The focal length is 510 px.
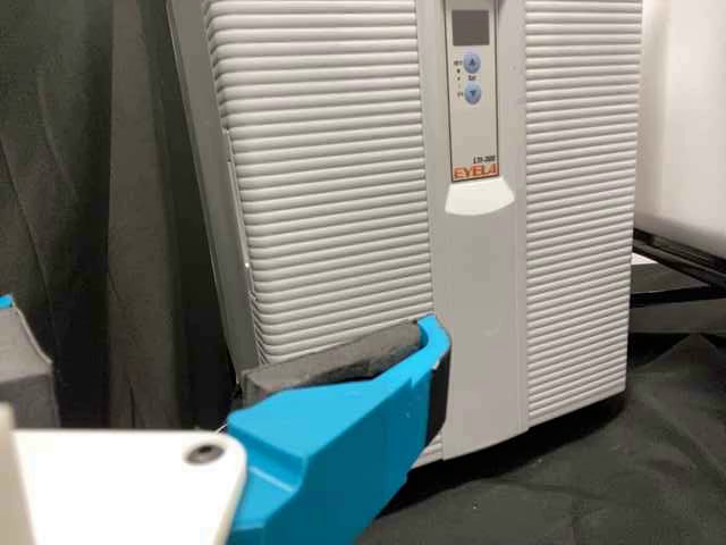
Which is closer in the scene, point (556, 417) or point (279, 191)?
point (279, 191)

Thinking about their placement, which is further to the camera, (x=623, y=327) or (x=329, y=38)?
(x=623, y=327)

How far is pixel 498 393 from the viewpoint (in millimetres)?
399

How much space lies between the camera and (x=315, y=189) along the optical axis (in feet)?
1.023

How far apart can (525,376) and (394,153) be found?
0.209 metres

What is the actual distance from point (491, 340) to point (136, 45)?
1.441ft

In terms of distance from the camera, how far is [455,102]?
1.102 feet

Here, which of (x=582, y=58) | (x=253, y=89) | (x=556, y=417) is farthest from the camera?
(x=556, y=417)

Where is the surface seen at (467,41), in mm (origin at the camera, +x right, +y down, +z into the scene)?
(70, -147, 332)

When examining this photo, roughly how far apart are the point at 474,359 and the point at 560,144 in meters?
0.170

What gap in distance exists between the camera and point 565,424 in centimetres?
46.9

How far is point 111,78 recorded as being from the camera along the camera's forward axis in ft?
1.680

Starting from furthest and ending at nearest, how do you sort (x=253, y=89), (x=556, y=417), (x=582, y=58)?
(x=556, y=417), (x=582, y=58), (x=253, y=89)

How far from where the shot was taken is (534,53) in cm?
35.3

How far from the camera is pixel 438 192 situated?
0.343 metres

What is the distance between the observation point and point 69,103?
20.25 inches

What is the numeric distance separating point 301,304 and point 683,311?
53.2cm

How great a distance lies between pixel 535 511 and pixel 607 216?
23.8 centimetres

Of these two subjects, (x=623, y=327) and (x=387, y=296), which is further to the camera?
(x=623, y=327)

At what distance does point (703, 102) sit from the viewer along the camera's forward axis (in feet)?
1.280

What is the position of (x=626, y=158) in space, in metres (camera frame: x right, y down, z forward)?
(0.211, -0.087, 0.406)

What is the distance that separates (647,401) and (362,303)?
12.36 inches

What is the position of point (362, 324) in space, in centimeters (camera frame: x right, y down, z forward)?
(0.2, 3.7, 34.2)
